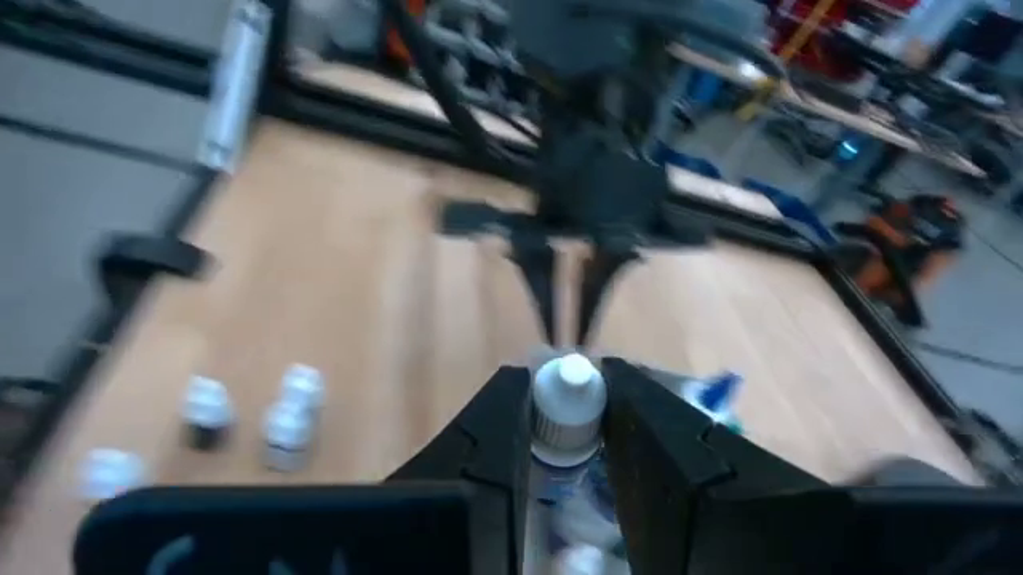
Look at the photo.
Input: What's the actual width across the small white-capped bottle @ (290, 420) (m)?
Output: 0.022 metres
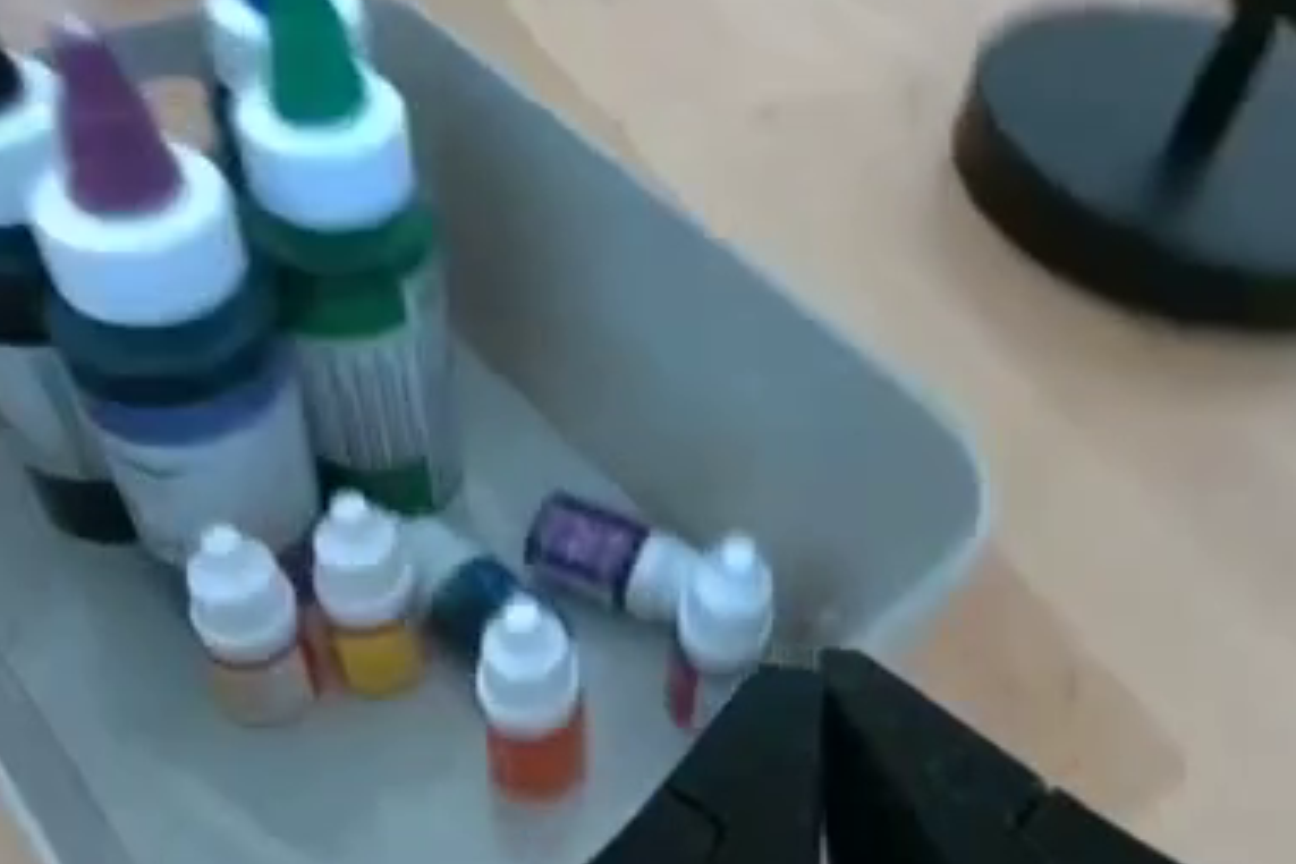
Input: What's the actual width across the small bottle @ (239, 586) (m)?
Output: 0.017 metres
